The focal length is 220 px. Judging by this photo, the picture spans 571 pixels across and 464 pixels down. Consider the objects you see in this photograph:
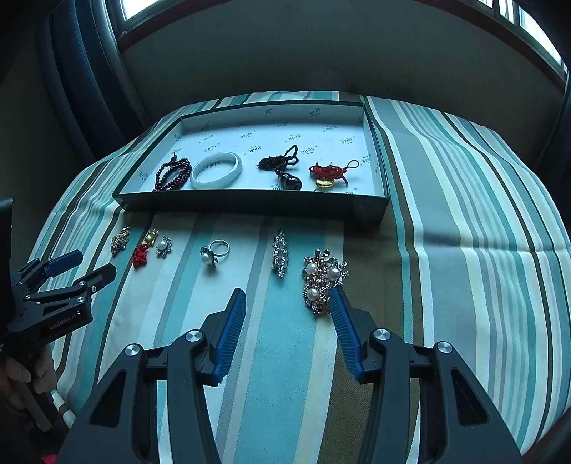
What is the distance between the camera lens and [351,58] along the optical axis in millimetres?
501

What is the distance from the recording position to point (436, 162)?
239 mm

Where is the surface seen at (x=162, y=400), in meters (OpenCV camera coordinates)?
(-0.099, 0.126, 0.115)

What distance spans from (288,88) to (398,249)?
28.32 inches

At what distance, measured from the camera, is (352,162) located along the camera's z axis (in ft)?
0.800

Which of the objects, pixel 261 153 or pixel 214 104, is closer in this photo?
pixel 261 153

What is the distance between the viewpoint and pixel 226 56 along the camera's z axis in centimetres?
53.7

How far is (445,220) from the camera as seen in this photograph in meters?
0.183

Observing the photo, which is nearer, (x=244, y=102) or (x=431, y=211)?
(x=431, y=211)

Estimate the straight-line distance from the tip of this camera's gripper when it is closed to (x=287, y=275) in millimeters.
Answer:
47

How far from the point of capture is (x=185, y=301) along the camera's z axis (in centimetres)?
17.0

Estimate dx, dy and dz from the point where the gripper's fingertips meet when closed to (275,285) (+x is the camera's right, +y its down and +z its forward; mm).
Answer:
(-11, 0, 42)

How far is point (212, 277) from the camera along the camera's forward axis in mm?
181

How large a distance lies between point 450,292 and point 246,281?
176 mm

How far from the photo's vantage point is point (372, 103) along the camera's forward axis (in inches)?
15.35

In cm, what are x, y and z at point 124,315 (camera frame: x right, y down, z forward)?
(-16.6, 7.7, 16.5)

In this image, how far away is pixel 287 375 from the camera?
13.2cm

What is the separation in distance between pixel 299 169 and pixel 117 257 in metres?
0.247

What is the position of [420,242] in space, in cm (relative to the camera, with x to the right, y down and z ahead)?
(12.2, 0.3, 17.5)

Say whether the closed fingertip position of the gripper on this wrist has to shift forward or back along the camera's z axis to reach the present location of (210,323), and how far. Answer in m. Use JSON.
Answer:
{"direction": "back", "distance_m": 0.045}

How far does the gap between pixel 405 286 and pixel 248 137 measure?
0.288 metres

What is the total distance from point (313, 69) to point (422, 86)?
38.8cm

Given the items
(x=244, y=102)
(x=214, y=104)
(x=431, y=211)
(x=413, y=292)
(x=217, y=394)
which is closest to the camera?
(x=217, y=394)

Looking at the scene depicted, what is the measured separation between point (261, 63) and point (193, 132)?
1.515 ft

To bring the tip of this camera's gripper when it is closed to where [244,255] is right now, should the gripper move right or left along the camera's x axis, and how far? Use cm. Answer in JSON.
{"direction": "left", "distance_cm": 4.0}

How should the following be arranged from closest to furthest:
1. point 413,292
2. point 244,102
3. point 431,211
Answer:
1. point 413,292
2. point 431,211
3. point 244,102

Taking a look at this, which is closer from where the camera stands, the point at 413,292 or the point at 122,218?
the point at 413,292
